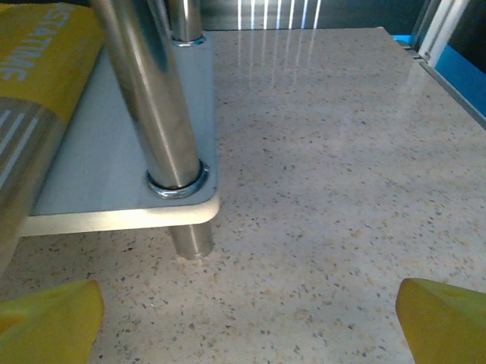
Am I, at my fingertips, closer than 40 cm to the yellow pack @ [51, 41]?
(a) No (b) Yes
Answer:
b
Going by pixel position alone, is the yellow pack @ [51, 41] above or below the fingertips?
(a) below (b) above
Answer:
b
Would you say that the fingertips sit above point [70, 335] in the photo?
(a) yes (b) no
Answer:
a
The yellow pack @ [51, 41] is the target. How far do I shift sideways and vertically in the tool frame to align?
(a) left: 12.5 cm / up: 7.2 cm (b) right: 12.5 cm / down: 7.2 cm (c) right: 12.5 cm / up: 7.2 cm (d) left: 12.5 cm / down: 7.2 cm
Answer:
a
